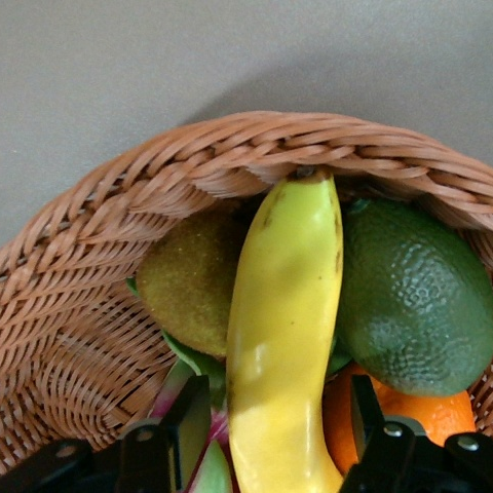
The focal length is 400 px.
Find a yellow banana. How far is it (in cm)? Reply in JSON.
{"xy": [286, 297], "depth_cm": 12.3}
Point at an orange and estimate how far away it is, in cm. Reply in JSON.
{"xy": [445, 416], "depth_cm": 17.0}
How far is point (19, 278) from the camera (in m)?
0.144
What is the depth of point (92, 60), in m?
0.172
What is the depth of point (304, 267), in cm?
12.1
